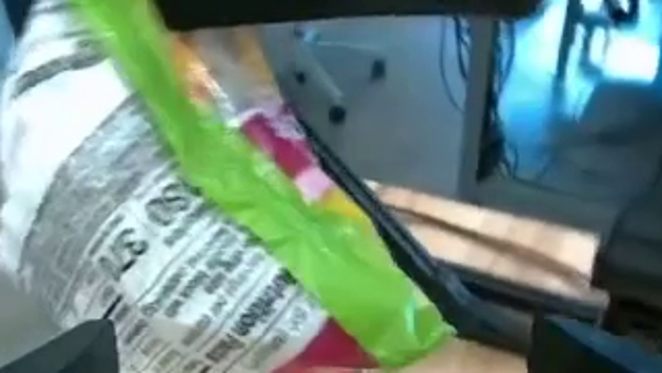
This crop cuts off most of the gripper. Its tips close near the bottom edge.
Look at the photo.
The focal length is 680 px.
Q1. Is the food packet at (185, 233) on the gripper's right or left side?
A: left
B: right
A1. A: left

